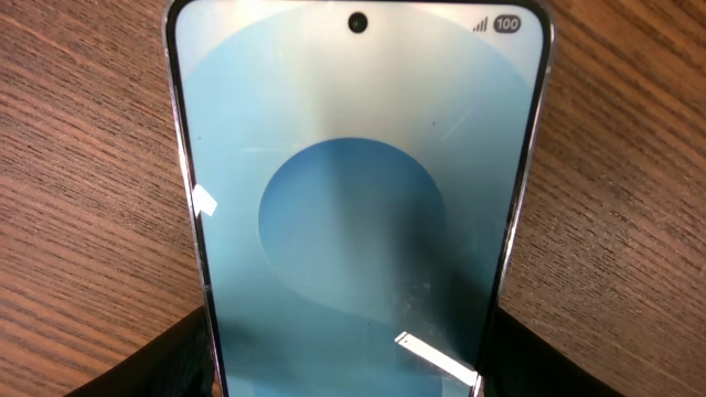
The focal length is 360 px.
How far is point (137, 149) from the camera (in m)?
0.080
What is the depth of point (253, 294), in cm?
7.4
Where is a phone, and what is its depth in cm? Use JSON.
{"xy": [359, 104], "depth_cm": 6.0}
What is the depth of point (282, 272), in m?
0.072
